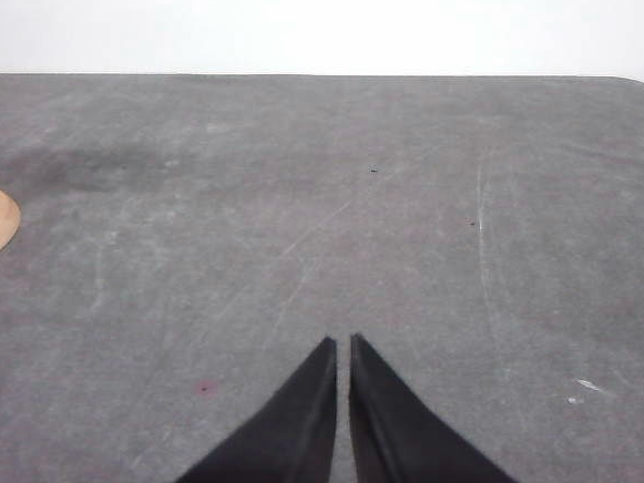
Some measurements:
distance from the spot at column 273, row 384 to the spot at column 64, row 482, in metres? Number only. 0.096
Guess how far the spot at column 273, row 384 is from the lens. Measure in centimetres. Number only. 25.5
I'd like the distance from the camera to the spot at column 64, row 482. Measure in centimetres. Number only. 21.7
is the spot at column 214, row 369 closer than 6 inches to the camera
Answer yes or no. no
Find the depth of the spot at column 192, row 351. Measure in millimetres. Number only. 274
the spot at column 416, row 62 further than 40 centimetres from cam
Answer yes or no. yes
